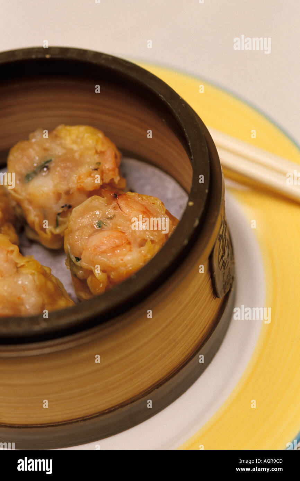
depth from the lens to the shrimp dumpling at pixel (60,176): The depth is 28.8 cm.
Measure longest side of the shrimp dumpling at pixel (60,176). around 4.3 cm
